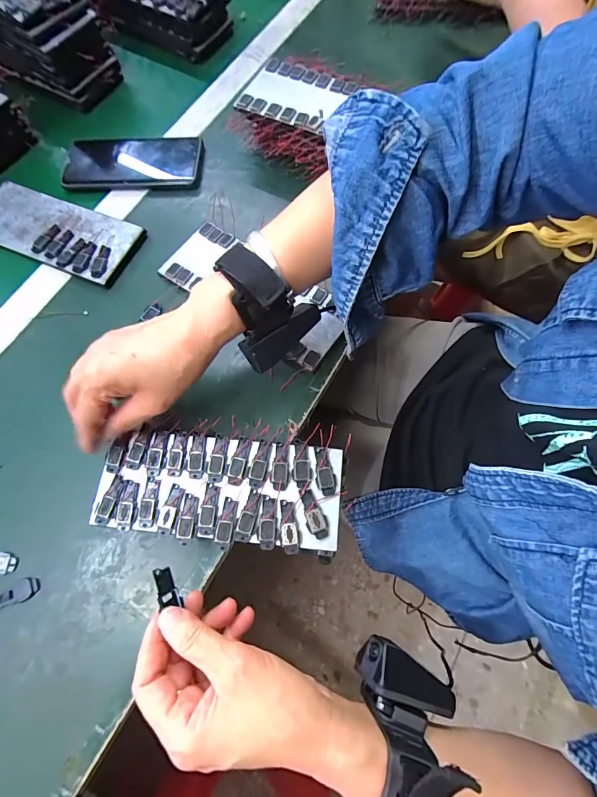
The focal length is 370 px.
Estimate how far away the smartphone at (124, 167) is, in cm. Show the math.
Opposite edges: (65, 165), (202, 162)
Physical span across the view ≈ 16.4 cm
Apparent span = √((202 − 65)² + (165 − 162)²) = 137 px
Distance from the camera = focal length × physical span / apparent span = 370 × 16.4 / 137 = 44.3 cm
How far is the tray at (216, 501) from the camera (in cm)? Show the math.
Opposite edges: (101, 473), (341, 505)
Physical span across the view ≈ 20.5 cm
Apparent span = √((341 − 101)² + (505 − 473)²) = 242 px
Distance from the camera = focal length × physical span / apparent span = 370 × 20.5 / 242 = 31.3 cm
